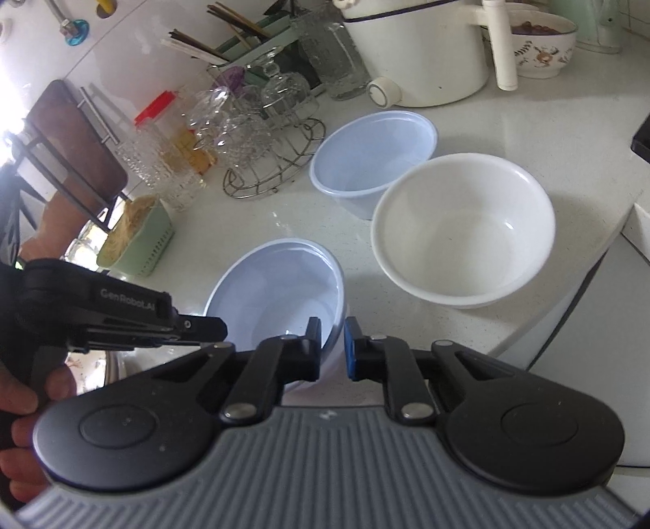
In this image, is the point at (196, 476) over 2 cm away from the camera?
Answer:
Yes
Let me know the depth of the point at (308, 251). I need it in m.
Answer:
Approximately 0.185 m
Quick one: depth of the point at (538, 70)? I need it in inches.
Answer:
Approximately 10.4 in
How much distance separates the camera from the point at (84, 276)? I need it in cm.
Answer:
Approximately 10.1 cm
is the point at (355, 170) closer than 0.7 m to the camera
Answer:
Yes
